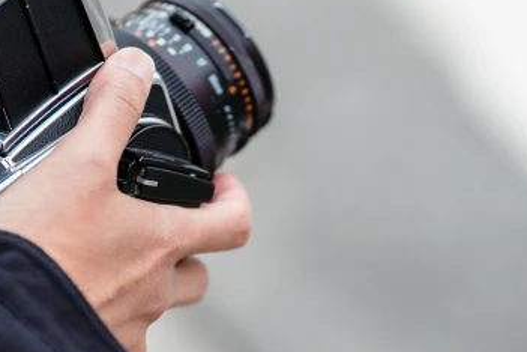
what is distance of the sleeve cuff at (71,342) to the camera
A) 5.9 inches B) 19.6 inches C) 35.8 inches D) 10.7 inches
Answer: B
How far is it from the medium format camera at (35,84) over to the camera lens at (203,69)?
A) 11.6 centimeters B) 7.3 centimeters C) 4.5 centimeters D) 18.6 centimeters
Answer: A
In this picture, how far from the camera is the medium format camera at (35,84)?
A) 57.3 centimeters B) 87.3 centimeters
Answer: A
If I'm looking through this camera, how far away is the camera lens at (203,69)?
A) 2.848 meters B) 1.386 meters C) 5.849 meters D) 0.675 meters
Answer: D
